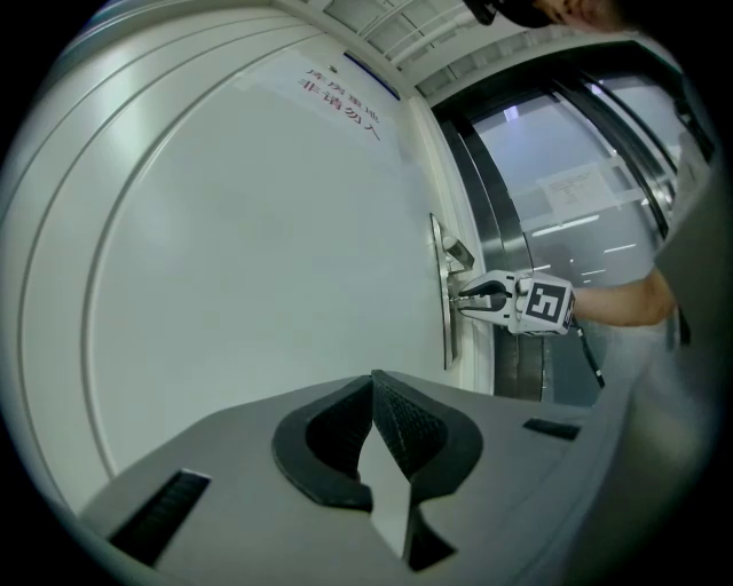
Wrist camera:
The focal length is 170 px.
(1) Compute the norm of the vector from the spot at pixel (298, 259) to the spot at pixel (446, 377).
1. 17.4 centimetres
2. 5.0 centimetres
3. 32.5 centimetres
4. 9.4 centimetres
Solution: 3. 32.5 centimetres
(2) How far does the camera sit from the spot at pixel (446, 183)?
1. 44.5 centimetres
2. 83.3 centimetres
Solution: 1. 44.5 centimetres
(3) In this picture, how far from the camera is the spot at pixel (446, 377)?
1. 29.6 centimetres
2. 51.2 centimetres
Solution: 1. 29.6 centimetres
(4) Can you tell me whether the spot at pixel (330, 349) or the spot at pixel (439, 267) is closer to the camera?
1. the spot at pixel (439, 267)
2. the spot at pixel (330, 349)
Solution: 2. the spot at pixel (330, 349)
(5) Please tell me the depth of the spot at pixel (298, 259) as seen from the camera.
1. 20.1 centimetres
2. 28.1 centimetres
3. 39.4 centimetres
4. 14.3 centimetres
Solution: 4. 14.3 centimetres
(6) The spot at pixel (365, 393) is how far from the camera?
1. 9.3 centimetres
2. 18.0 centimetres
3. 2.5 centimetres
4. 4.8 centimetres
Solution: 1. 9.3 centimetres
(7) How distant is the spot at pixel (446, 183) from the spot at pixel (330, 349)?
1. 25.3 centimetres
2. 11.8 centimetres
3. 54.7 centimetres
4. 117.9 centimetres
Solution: 3. 54.7 centimetres
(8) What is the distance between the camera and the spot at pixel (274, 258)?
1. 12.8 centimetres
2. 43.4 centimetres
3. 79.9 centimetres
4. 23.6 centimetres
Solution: 1. 12.8 centimetres
